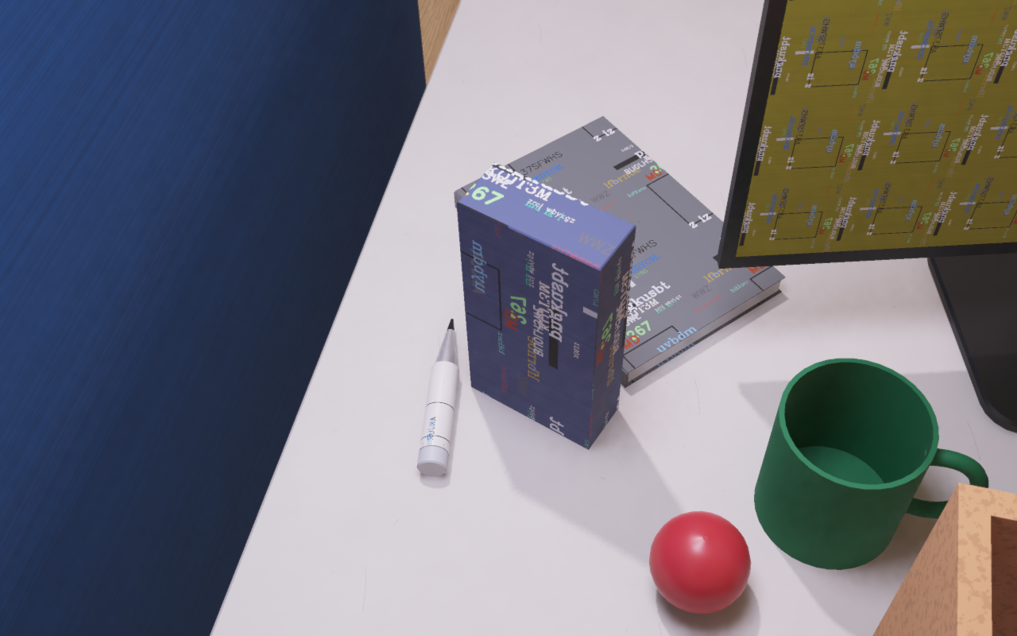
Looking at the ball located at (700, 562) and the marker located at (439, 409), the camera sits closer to the ball.
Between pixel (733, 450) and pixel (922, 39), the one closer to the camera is pixel (922, 39).
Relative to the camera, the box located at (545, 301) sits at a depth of 64 cm.
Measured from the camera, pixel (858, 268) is 82 cm away.
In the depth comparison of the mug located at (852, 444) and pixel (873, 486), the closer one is pixel (873, 486).
